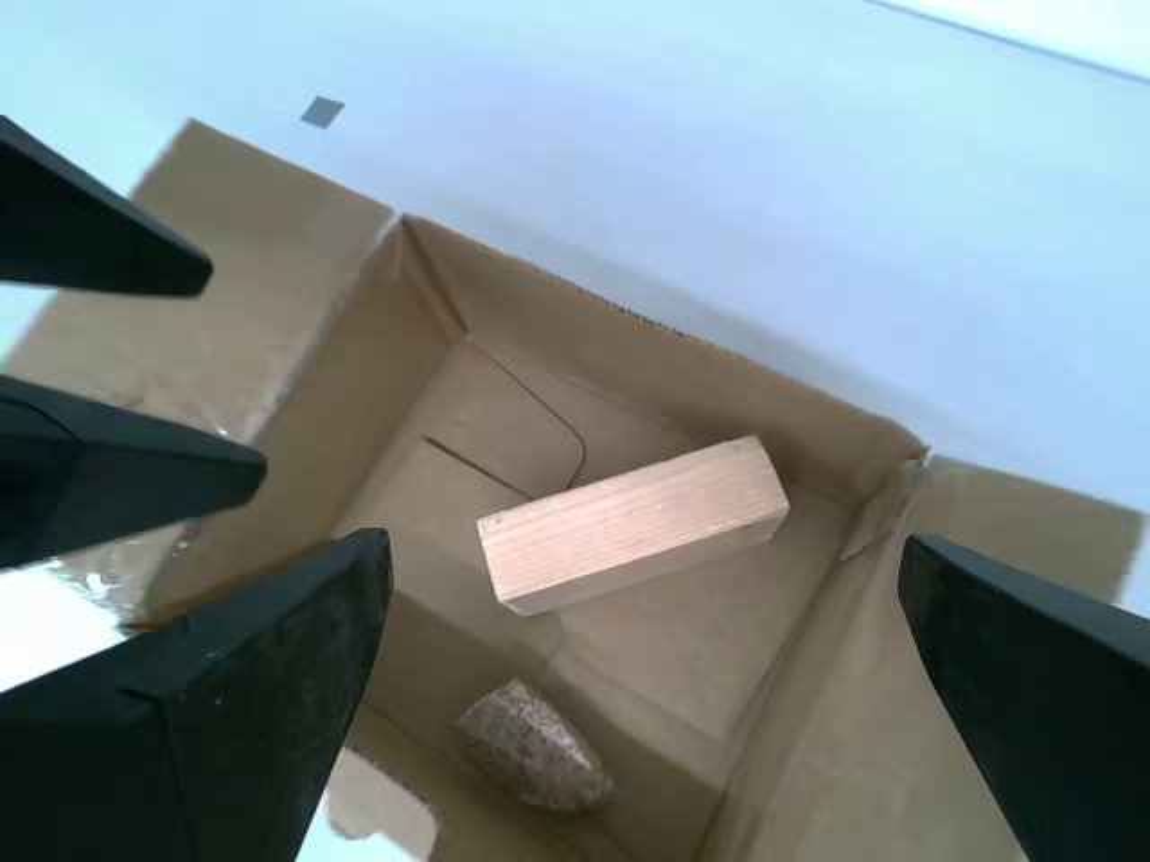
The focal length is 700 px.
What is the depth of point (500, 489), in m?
0.363
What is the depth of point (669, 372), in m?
0.307
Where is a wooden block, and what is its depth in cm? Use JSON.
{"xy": [689, 510], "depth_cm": 28.2}
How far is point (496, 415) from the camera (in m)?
0.379
